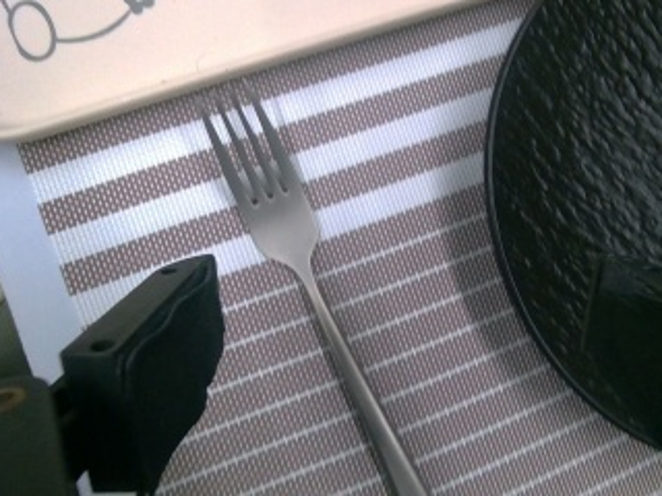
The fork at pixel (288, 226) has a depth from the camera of 6.5 inches.
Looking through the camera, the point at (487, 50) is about 6.8 inches away.
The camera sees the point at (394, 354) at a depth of 6.5 inches.
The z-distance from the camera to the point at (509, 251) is 5.8 inches.
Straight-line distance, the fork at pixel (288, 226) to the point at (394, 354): 2.4 inches.
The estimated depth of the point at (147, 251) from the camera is 6.4 inches.
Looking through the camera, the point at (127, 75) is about 6.5 inches away.
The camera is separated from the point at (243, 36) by 6.5 inches.
